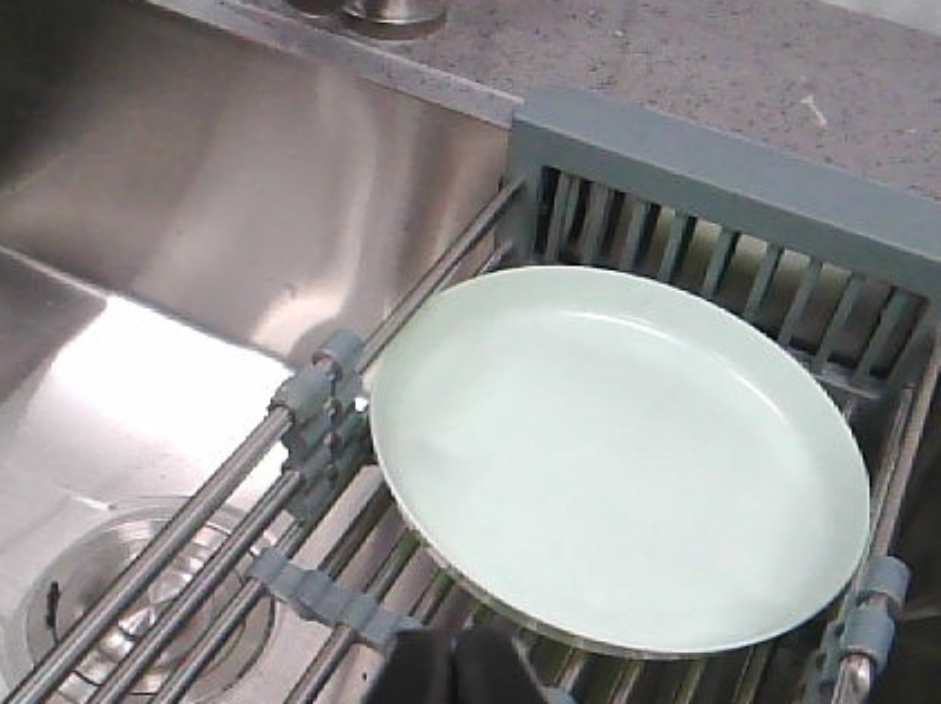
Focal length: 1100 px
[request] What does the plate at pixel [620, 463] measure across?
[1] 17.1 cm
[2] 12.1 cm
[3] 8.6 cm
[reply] [1] 17.1 cm
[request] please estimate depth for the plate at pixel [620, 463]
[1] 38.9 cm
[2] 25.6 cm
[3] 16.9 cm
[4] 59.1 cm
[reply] [1] 38.9 cm
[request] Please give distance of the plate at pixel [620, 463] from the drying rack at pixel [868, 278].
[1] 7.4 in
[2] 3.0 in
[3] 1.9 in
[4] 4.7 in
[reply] [4] 4.7 in
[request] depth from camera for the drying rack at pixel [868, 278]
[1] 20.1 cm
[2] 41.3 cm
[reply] [2] 41.3 cm
